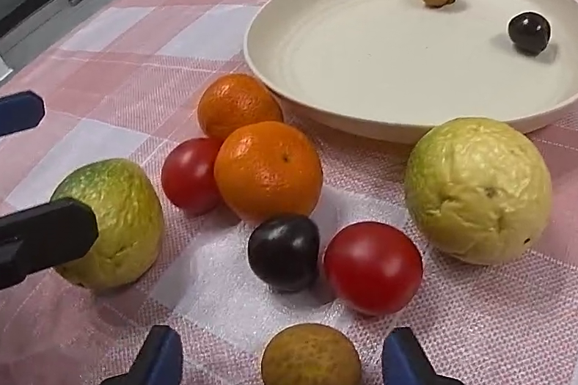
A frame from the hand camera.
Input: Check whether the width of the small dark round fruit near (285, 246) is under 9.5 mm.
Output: No.
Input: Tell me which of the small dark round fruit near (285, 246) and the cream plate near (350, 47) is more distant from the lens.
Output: The cream plate.
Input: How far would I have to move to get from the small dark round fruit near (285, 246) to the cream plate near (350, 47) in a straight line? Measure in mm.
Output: 151 mm.
